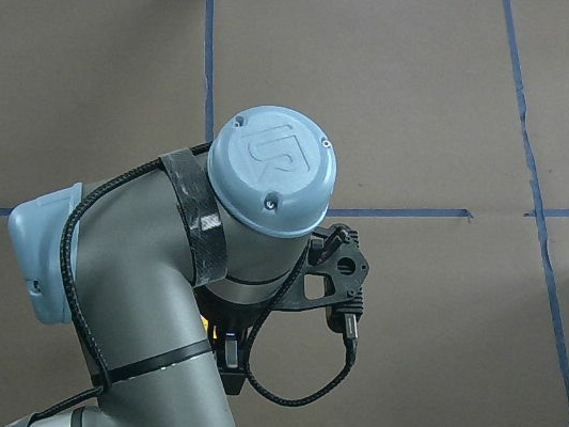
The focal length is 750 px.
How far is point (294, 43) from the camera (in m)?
0.986
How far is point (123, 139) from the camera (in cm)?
93.5
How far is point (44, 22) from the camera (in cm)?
99.3
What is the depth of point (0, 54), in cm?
97.9
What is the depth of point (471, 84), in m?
0.973
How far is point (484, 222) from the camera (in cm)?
89.8
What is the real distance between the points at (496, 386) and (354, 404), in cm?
16.0
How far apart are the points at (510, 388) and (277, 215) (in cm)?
51.0
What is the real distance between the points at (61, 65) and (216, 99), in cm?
20.9
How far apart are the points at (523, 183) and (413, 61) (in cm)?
21.6
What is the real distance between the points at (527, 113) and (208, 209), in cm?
67.4
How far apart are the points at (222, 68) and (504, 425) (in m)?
0.560
